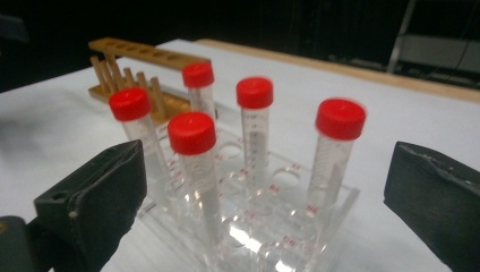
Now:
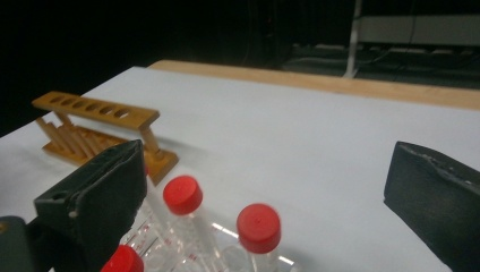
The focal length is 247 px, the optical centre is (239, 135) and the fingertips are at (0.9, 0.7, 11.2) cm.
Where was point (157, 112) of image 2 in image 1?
[209, 60]
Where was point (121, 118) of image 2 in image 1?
[174, 61]
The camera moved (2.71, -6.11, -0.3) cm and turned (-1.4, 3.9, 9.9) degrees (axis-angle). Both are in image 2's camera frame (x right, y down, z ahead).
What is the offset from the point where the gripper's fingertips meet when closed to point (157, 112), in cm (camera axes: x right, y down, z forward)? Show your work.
Same point in image 1: (209, 60)
Lens distortion: small
Without the rotation = (209, 60) rotated by (1.4, -3.9, -9.9) degrees = (178, 60)
Disparity in y = 60 - 112 = -52 px
Pixels from centre = 60 - 135 = -75 px
Depth = (focal length × move down - pixels from centre × move ahead) / disparity = (247 × (-6.11) - (-75) × (-0.3)) / (-52) = (-1509.17 - 22.5) / (-52) = -1531.67 / (-52) = 29.5 cm
Right of the camera = (x - centre x) × depth / focal length = (157 - 239) × 29.5 / 247 = -9.8 cm
Down from the camera = (y - centre y) × depth / focal length = (112 - 135) × 29.5 / 247 = -2.7 cm
Offset = (right, down, depth) - fingertips = (-9.8, -2.7, 29.5) - (0.9, 0.7, 11.2) = (-10.7, -3.4, 18.3) cm
Is that point where the fingertips would close? no
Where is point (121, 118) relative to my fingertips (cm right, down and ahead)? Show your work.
Same point in image 1: (174, 61)
Lens distortion: small
Without the rotation = (174, 61) rotated by (1.4, -3.9, -9.9) degrees = (142, 67)
Disparity in y = 67 - 118 = -51 px
Pixels from centre = 67 - 135 = -68 px
Depth = (focal length × move down - pixels from centre × move ahead) / disparity = (247 × (-6.11) - (-68) × (-0.3)) / (-51) = (-1509.17 - 20.4) / (-51) = -1529.57 / (-51) = 30.0 cm
Right of the camera = (x - centre x) × depth / focal length = (121 - 239) × 30.0 / 247 = -14.3 cm
Down from the camera = (y - centre y) × depth / focal length = (118 - 135) × 30.0 / 247 = -2.1 cm
Offset = (right, down, depth) - fingertips = (-14.3, -2.1, 30.0) - (0.9, 0.7, 11.2) = (-15.2, -2.8, 18.8) cm
Is that point where the fingertips would close? no
